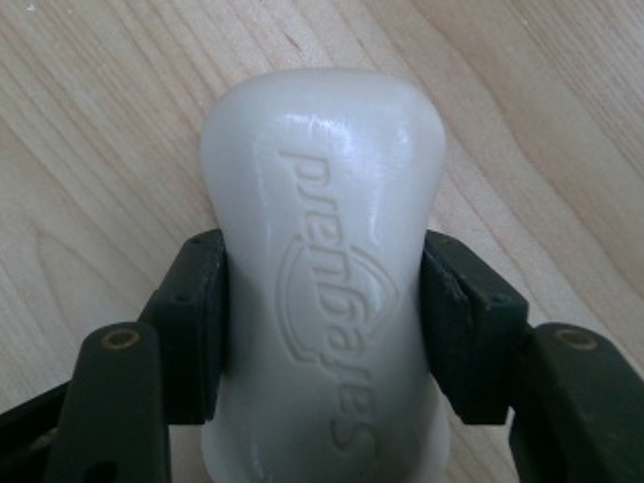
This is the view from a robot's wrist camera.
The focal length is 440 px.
Question: Not the pixel distance, the real one: how far is the wooden table at column 11, row 151 from the surface at column 292, row 266?
Answer: approx. 8.5 cm

Question: Not the pixel distance, the real one: how far is the surface at column 349, row 109 from the surface at column 359, row 292?
Answer: approx. 3.1 cm

Question: Not the pixel distance, the real one: how far is the surface at column 373, row 49 from the surface at column 162, row 73?
Answer: approx. 5.4 cm

Question: Not the pixel distance, the real one: how far is the surface at column 616, row 27 from the surface at column 530, row 252?
Answer: approx. 6.1 cm

Question: Tell me the distance from the viewpoint to the wooden table at column 11, row 151.
Answer: approx. 10.4 cm

Question: Which is the closer of the two, the surface at column 292, row 266 or the surface at column 530, row 252?
Answer: the surface at column 292, row 266

Question: Give me the depth of the surface at column 616, row 27.
Answer: approx. 11.6 cm

Question: Could you estimate how far the surface at column 349, row 109 is from the camera?
Answer: approx. 7.6 cm

